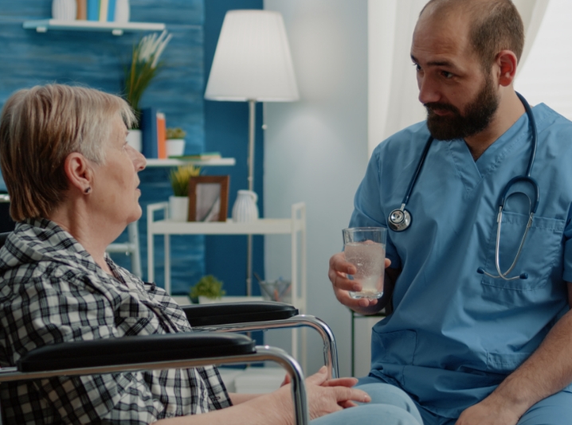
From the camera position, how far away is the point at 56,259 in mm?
1186

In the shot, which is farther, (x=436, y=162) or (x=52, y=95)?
(x=436, y=162)

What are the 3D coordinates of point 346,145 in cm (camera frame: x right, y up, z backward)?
(26, 29, -354)

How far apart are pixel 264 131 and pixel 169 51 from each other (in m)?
0.61

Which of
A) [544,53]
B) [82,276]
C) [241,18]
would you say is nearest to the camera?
[82,276]

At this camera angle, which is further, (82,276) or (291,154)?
(291,154)

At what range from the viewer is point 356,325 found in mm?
3455

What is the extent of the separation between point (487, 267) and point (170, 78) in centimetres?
254

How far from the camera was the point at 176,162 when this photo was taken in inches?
142

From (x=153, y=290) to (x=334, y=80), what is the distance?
89.6 inches

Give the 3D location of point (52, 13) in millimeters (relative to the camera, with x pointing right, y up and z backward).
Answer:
(-1024, 877, -3598)

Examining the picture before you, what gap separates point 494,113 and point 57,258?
0.98 metres

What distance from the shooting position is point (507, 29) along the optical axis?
173 cm

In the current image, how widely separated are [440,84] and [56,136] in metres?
0.83

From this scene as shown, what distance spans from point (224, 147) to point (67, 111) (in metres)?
2.74

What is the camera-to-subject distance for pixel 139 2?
3832mm

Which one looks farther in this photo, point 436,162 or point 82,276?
point 436,162

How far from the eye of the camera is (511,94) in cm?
177

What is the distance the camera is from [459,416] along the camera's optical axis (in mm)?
1564

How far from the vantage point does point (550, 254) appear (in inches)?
64.7

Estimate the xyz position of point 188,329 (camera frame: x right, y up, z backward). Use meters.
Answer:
(-0.17, -0.20, -1.40)

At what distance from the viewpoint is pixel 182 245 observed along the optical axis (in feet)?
13.0

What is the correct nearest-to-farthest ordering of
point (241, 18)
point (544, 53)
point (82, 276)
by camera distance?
1. point (82, 276)
2. point (544, 53)
3. point (241, 18)
